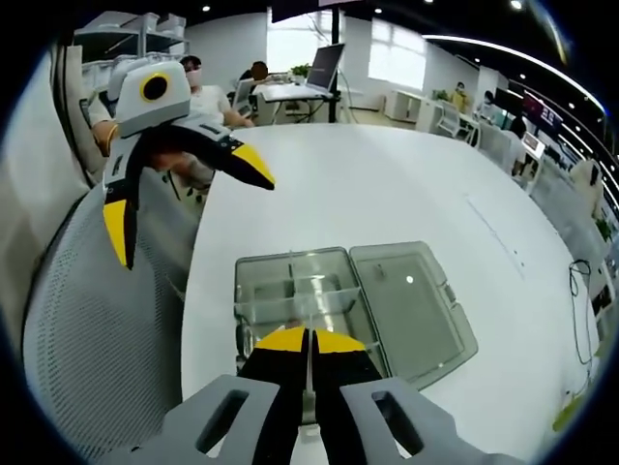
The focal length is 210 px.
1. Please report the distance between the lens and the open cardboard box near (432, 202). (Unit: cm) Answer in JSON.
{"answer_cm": null}
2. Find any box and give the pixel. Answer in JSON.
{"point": [291, 292]}
